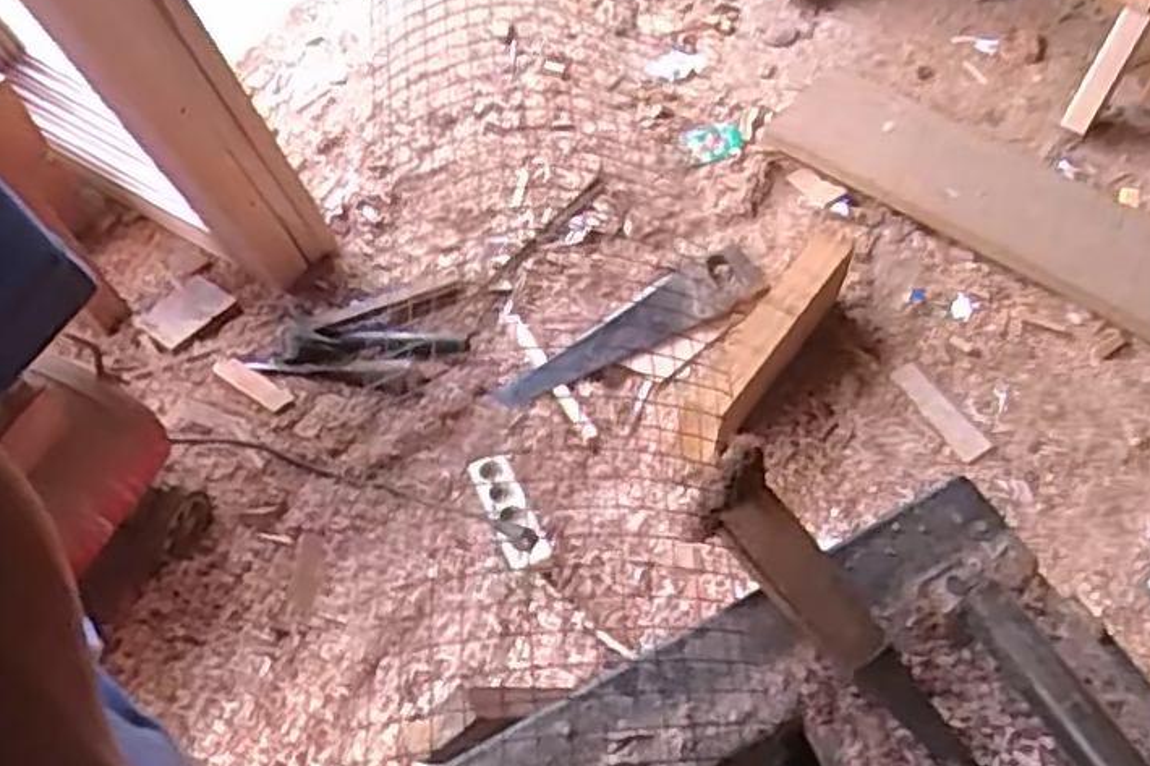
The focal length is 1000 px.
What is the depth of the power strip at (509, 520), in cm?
144.6
